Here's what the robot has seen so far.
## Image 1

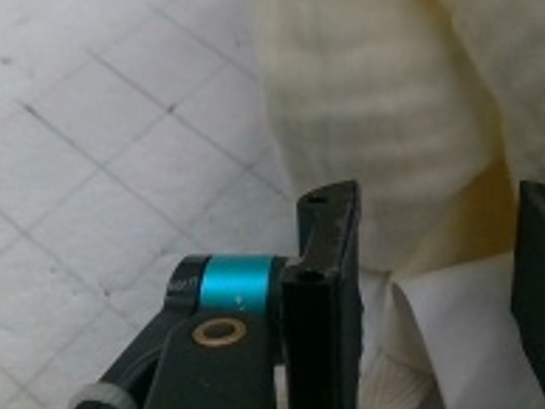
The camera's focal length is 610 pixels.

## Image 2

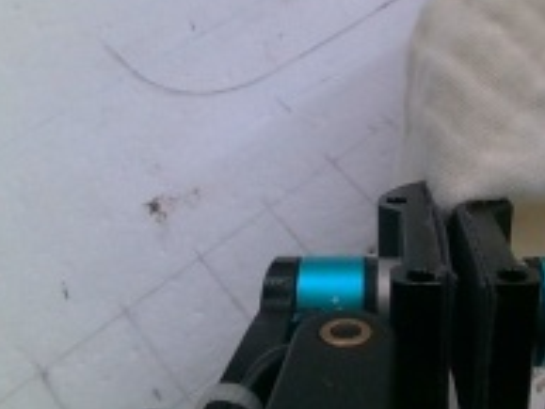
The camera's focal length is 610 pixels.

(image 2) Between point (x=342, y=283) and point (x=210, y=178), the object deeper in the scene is point (x=210, y=178).
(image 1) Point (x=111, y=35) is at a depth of 15.7cm.
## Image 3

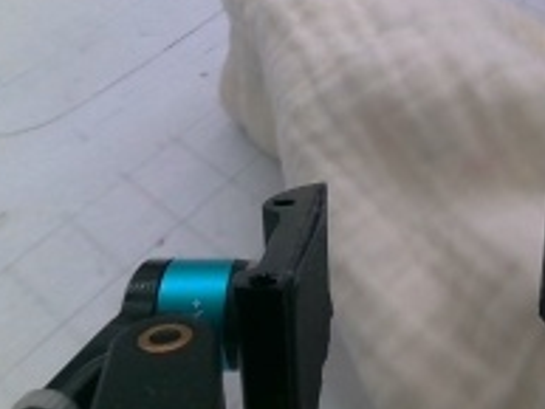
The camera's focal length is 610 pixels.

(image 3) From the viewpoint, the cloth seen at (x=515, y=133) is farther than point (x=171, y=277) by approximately 4.6cm.
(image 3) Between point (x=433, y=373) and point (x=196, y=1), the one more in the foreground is point (x=433, y=373).
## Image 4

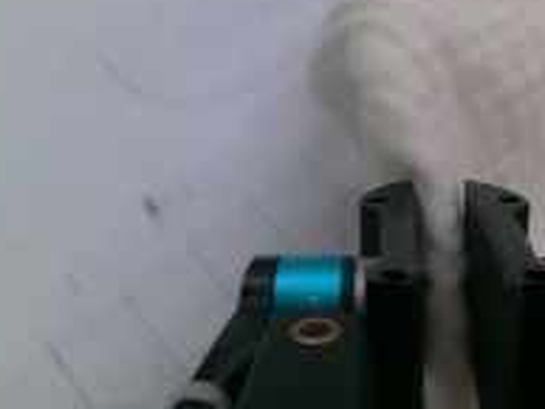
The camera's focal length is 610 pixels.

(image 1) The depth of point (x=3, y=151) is 14.0cm.
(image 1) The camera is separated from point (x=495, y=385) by 8.7cm.
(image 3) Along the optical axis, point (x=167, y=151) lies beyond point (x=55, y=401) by 12.7cm.
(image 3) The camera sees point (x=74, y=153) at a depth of 19.5cm.
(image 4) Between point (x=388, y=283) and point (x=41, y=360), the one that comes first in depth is point (x=388, y=283).
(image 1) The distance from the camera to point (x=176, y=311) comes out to 8.0cm.
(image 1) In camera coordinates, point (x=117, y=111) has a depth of 14.6cm.
